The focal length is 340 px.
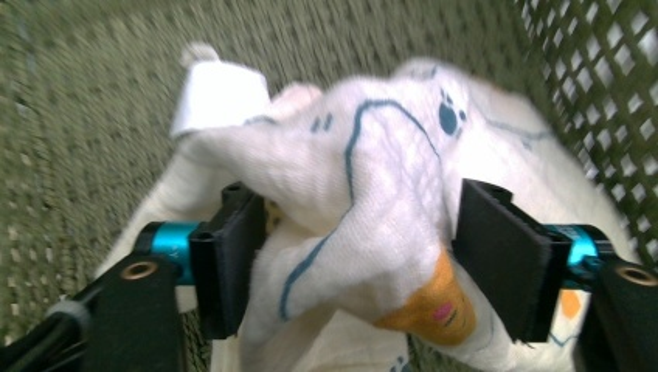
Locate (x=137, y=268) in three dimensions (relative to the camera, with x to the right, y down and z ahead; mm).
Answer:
(-38, 16, 66)

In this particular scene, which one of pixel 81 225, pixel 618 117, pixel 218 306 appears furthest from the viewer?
pixel 81 225

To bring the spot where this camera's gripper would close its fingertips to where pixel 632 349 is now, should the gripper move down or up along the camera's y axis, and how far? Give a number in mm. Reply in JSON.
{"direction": "down", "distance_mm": 16}

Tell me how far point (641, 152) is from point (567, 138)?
0.035 m

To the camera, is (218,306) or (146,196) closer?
(218,306)

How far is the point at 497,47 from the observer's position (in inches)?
6.71

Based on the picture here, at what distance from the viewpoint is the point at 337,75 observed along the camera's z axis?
0.169 metres

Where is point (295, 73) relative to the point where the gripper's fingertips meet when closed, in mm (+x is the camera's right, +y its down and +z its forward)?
(-26, -64, 55)

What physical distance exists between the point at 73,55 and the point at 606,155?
0.846 ft

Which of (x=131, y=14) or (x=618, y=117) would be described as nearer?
(x=618, y=117)

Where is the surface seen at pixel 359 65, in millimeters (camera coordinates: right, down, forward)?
(15, -61, 170)

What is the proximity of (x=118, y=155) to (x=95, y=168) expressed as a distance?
12mm

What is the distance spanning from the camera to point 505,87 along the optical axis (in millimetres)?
168

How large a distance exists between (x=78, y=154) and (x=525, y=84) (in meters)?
0.224

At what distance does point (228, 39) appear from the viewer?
0.170 meters

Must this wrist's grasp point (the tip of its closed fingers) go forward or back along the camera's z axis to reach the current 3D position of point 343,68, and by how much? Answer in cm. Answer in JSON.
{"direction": "forward", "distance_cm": 5.6}

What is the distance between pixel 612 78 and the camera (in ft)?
0.442

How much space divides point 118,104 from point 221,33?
62 millimetres

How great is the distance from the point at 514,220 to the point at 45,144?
7.98 inches

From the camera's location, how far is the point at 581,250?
7.2 cm

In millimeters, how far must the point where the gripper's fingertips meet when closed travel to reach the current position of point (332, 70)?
86

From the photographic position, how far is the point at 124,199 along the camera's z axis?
161 millimetres

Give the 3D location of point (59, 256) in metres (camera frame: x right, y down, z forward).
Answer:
(-0.127, 0.033, 0.158)

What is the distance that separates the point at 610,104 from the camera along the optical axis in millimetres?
139

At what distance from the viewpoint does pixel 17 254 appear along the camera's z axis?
0.157 meters

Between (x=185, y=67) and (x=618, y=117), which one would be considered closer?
(x=618, y=117)

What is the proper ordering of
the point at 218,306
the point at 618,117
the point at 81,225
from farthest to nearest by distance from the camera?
1. the point at 81,225
2. the point at 618,117
3. the point at 218,306
